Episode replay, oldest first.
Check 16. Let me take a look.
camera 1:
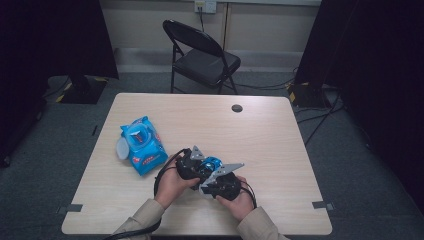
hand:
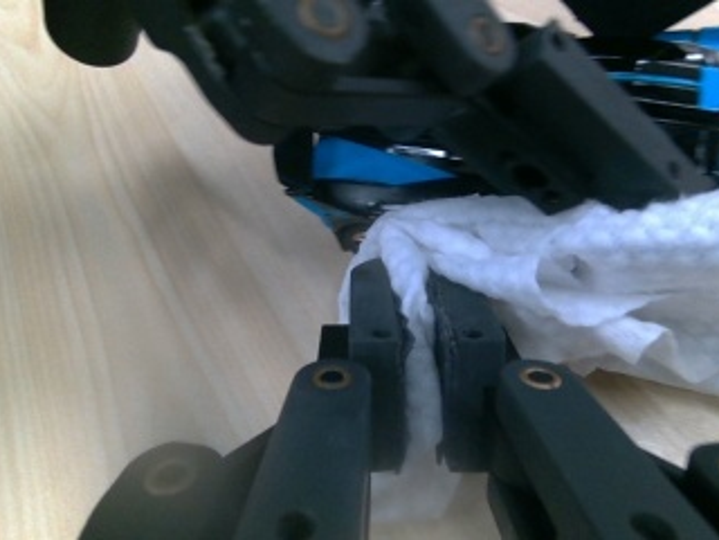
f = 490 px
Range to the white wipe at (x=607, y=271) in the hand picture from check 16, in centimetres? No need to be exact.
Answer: 7
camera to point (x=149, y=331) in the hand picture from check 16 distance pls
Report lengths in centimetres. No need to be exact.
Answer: 14
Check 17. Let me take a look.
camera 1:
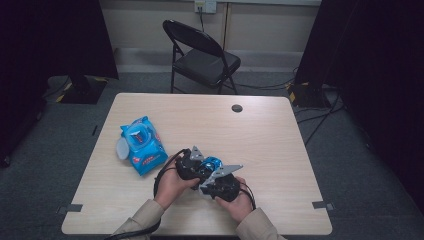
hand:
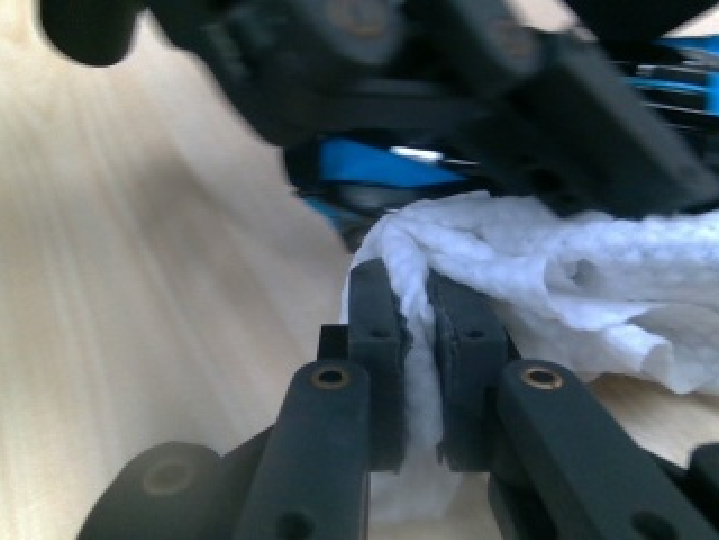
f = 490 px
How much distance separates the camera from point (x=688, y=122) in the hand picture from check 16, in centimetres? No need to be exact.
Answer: 9
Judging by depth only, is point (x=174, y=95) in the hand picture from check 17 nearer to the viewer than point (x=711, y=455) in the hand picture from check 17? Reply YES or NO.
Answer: NO
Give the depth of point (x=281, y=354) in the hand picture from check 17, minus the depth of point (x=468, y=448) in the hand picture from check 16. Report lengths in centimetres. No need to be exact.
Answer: 5
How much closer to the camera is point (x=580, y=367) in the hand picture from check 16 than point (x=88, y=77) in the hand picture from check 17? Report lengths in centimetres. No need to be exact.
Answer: 12
